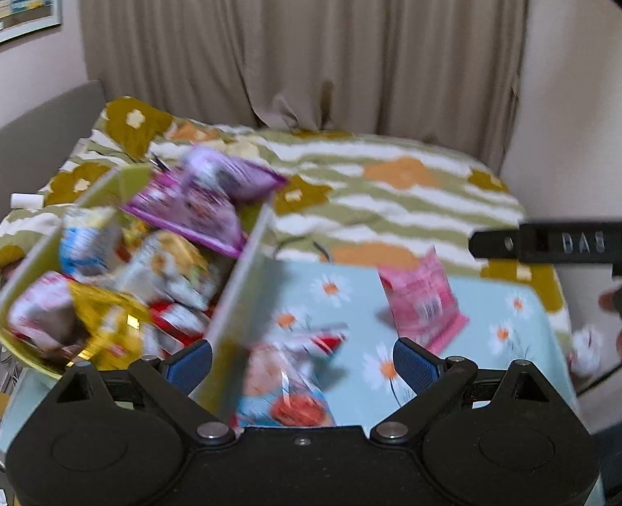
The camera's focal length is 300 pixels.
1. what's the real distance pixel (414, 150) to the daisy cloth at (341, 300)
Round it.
Around 37 in.
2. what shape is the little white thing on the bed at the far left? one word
Cylindrical
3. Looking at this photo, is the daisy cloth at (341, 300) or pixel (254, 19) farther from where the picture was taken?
Pixel (254, 19).
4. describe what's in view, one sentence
A black gripper with blue pads is in front of a table with a daisy-print cover, holding a yellow-green bin full of snack packets and two loose packets, with a patterned bed and curtains behind.
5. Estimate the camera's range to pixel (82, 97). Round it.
Around 40 in.
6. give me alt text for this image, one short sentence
Robot gripper facing a bin of colorful snack packets on a table beside a bed.
